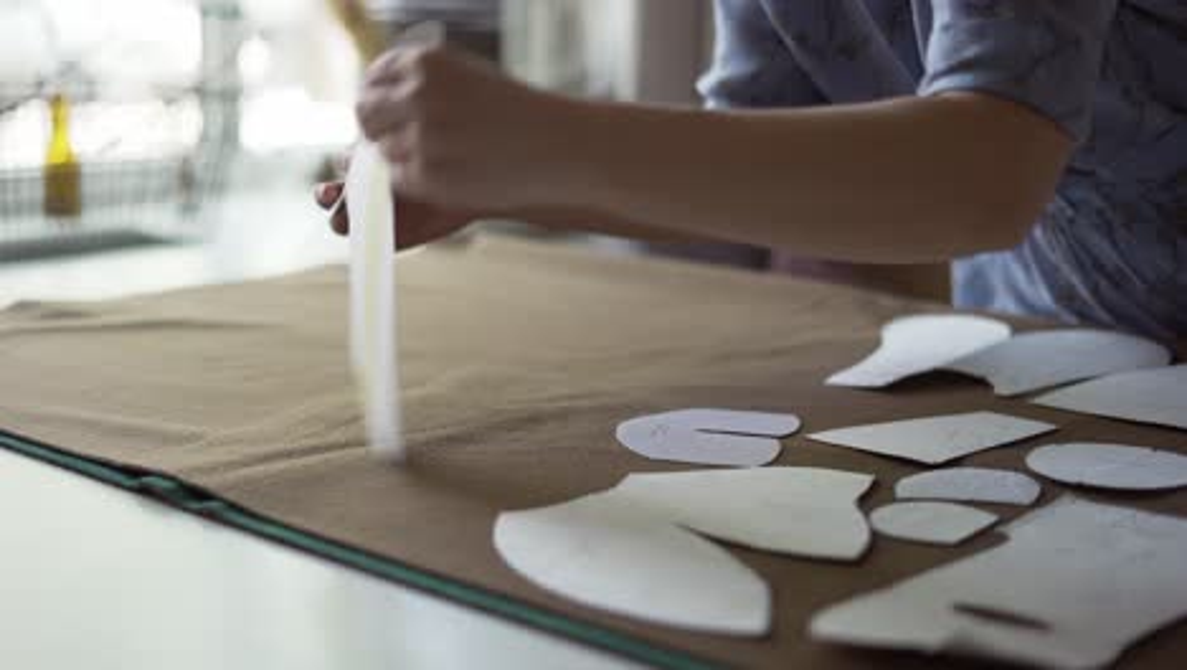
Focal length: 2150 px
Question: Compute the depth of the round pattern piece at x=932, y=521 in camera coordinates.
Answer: 1.150 meters

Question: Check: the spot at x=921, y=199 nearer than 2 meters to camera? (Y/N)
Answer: Y

